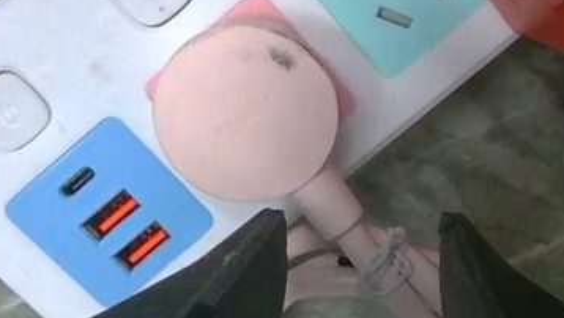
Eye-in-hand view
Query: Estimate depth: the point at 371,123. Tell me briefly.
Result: Estimated at 6.1 inches.
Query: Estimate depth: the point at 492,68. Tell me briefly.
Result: Estimated at 7.0 inches.
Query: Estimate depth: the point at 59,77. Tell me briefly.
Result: Estimated at 6.0 inches.
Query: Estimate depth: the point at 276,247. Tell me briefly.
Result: Estimated at 5.3 inches.
